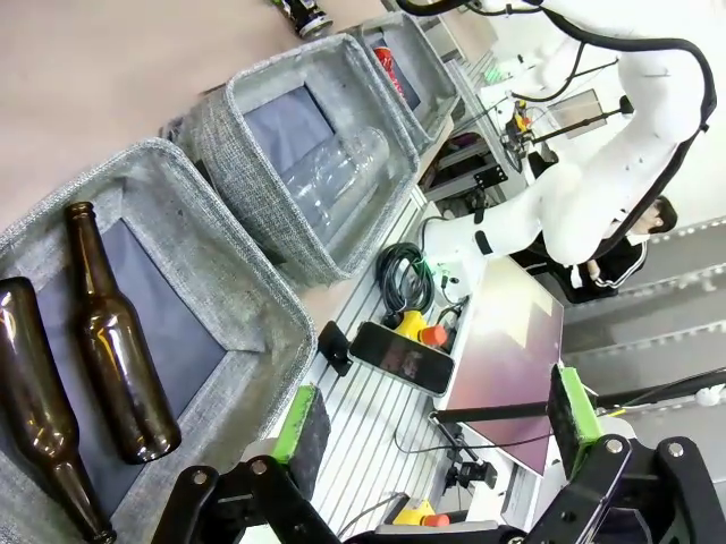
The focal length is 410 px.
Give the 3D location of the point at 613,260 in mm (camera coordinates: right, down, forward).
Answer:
(1589, -115, 2282)

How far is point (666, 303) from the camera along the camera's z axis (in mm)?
2629

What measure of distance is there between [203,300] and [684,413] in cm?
287.1

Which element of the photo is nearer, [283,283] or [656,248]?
[283,283]

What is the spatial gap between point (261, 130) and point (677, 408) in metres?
2.865

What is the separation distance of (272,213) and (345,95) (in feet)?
0.944

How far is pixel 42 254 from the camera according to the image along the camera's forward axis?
244 mm

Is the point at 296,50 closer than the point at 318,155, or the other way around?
the point at 296,50

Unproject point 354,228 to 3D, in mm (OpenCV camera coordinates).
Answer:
(-10, -59, 487)

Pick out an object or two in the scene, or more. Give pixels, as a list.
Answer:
- brown glass bottles (108,333)

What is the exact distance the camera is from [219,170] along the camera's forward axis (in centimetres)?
33.3

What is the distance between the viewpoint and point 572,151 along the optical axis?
263.8cm

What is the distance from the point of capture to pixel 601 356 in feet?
9.217

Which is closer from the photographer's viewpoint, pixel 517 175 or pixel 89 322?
pixel 89 322

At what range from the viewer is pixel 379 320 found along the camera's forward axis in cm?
78.5

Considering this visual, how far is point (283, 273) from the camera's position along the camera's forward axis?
417 mm

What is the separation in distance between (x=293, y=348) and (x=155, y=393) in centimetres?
13.3

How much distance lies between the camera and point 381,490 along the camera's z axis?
669 millimetres
